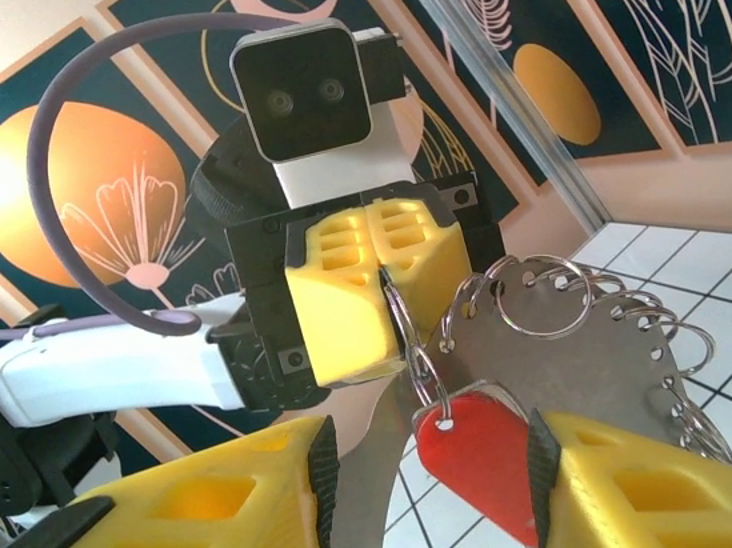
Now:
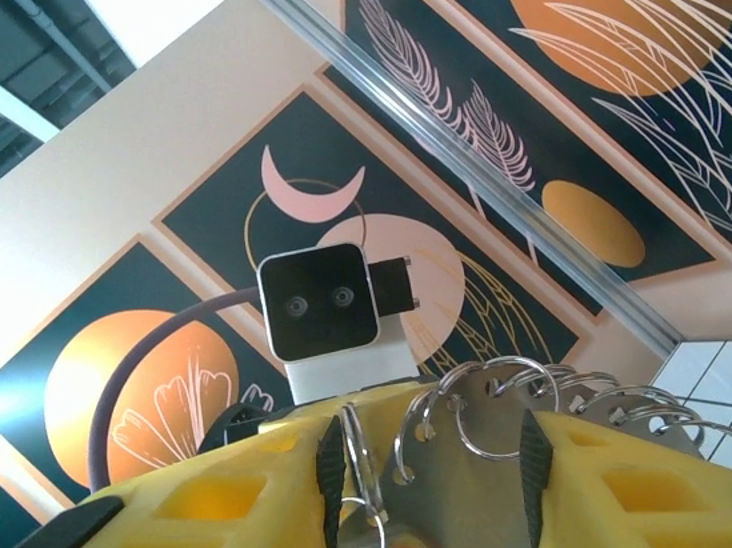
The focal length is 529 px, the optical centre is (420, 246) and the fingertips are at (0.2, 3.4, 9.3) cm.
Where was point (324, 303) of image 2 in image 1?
[311, 97]
